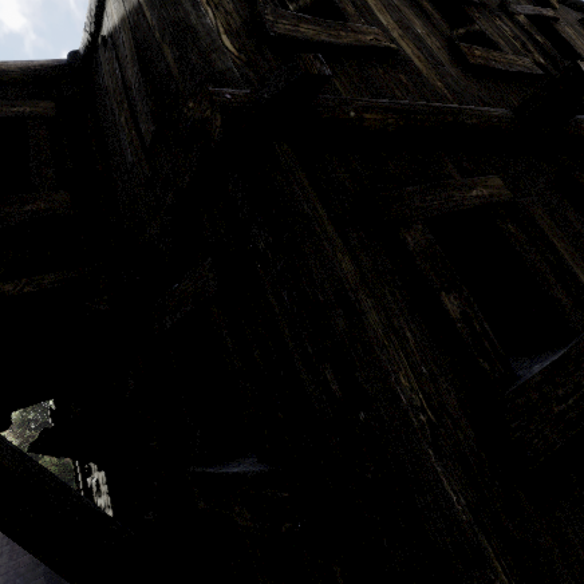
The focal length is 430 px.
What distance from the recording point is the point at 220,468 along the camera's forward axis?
2.85 meters

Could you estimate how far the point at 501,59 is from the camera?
14.7 feet

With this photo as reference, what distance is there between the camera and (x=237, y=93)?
79.4 inches

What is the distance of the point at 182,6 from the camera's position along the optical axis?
8.01ft

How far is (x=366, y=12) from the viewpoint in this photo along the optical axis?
12.3 ft

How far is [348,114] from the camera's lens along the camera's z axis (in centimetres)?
248

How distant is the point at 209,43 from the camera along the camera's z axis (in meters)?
2.34

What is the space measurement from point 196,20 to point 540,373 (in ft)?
8.85

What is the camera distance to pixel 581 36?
22.1 ft

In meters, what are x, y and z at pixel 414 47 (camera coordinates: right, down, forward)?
(1.08, -2.22, 3.84)

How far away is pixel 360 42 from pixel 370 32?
11.2 inches

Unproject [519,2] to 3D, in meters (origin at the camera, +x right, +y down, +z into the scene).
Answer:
(3.23, -4.21, 6.26)

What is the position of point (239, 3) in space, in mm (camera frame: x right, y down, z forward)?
(-379, -2020, 2787)

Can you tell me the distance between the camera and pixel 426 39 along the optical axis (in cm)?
407
